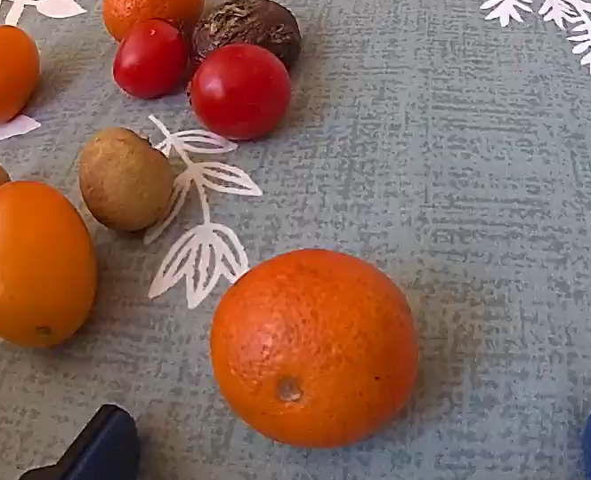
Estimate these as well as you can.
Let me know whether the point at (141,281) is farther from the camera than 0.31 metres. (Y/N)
N
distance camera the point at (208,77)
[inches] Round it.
6 inches
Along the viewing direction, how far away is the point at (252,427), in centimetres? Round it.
10 centimetres
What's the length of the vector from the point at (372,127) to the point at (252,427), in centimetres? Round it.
9 centimetres
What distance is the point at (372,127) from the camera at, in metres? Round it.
0.16 metres
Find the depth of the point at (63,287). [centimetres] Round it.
12 centimetres
